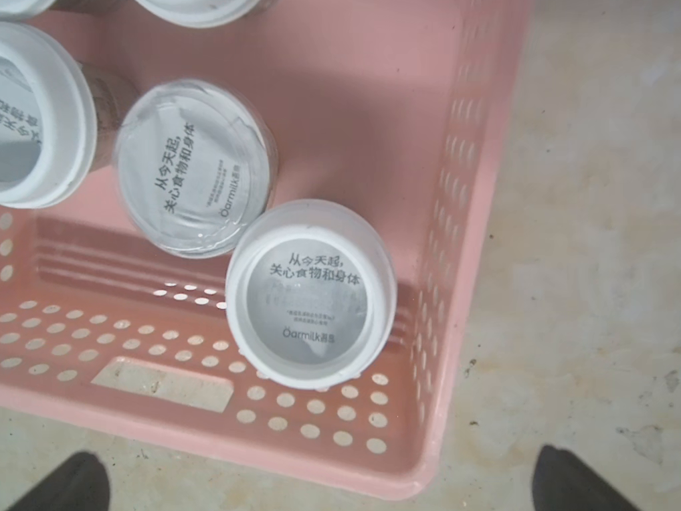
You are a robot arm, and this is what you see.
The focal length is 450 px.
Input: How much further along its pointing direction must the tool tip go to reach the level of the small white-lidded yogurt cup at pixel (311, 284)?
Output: 3.2 inches
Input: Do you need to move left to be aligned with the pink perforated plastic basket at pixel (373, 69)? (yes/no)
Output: no
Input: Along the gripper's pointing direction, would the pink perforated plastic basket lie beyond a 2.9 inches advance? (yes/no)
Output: yes
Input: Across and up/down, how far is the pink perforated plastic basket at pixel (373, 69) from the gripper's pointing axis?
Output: 0.9 inches right, 1.6 inches up
